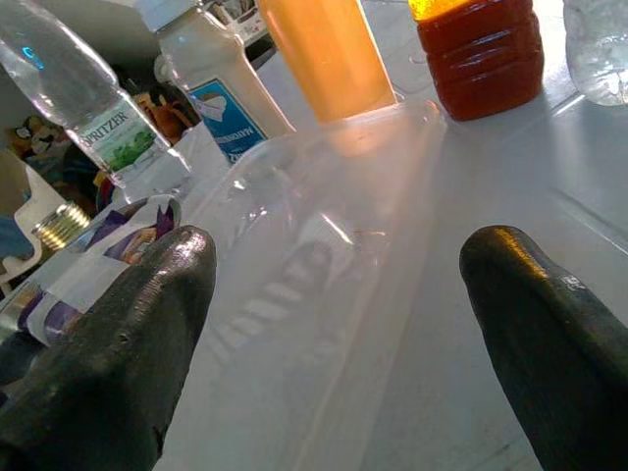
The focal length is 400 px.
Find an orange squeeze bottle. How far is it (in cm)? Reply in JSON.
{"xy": [330, 55], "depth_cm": 22.7}
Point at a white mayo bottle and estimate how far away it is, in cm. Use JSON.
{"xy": [211, 82], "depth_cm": 26.5}
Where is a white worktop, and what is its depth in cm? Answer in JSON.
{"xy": [589, 177], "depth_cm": 14.6}
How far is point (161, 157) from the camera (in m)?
0.354
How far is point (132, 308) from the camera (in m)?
0.064
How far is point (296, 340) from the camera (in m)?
0.152
